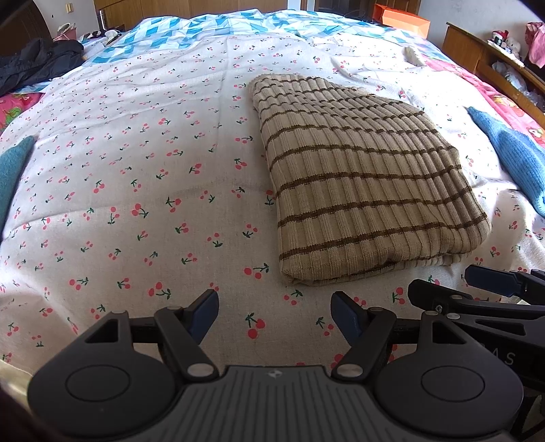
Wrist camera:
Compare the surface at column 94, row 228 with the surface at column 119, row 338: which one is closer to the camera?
surface at column 119, row 338
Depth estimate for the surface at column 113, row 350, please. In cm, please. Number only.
6.1
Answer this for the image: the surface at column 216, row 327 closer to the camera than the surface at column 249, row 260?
Yes.
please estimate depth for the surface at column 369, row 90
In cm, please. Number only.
35.8
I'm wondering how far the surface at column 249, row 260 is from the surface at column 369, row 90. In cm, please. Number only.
36.2
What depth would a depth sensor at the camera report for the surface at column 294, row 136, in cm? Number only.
20.1
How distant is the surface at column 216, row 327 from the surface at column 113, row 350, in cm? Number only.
10.6
